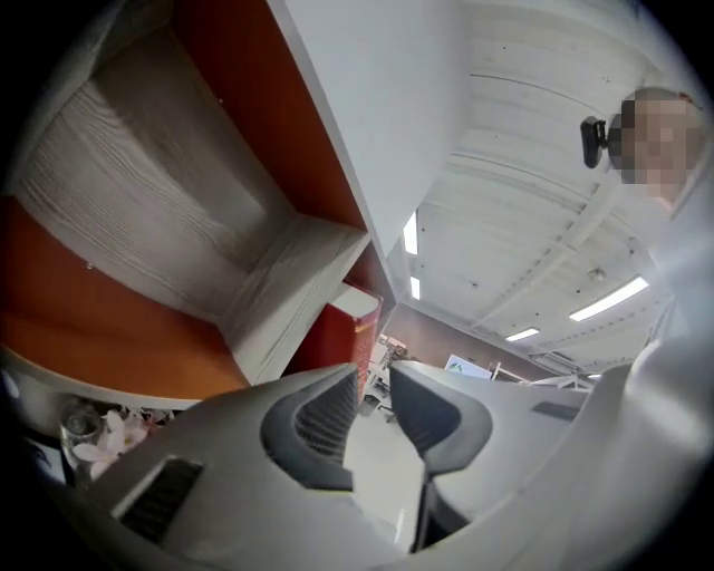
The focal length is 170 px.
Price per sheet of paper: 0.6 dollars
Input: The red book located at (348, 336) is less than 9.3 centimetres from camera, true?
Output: no
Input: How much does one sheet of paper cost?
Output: One sheet of paper costs 0.6 dollars.
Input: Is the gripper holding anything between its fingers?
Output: No, the gripper's fingers are open with nothing held between them.
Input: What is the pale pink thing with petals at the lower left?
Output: It looks like a flower, possibly an artificial one.
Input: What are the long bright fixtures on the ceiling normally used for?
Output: Lighting the room
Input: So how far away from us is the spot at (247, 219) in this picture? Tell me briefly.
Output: I'd estimate 17.7 centimetres.
